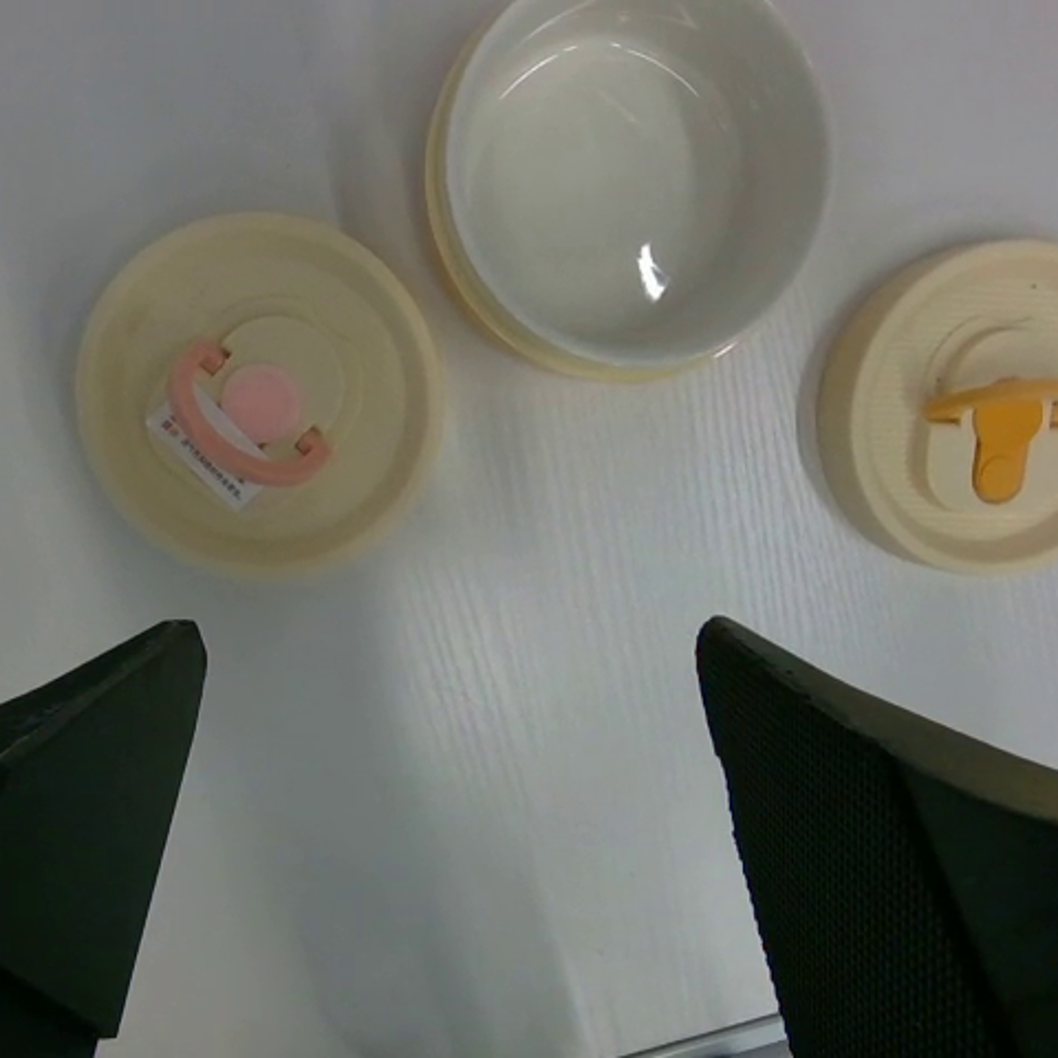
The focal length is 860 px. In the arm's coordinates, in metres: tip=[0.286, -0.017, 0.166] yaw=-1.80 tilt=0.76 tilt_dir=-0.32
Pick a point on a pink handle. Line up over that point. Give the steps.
Pink handle: pixel (208, 358)
Going straight down, the gripper lands at: (411, 535)
Gap right in the image: about -0.063 m
Gap up in the image: about 0.059 m
Image right, in the arm's axes = (cos(yaw), sin(yaw)) = (cos(-1.80), sin(-1.80)) = (-0.227, -0.974)
Image up, in the arm's axes = (-sin(yaw), cos(yaw)) = (0.974, -0.227)
Move = gap right * image right + gap up * image up = -0.063 * (-0.227, -0.974) + 0.059 * (0.974, -0.227) = (0.072, 0.048) m
Target = tip + move = (0.286, -0.017) + (0.072, 0.048) = (0.358, 0.031) m
Length of the move = sqrt(0.072^2 + 0.048^2) = 0.087 m
Lined up before moving (within 0.02 m)? 0.087 >= 0.02, so no
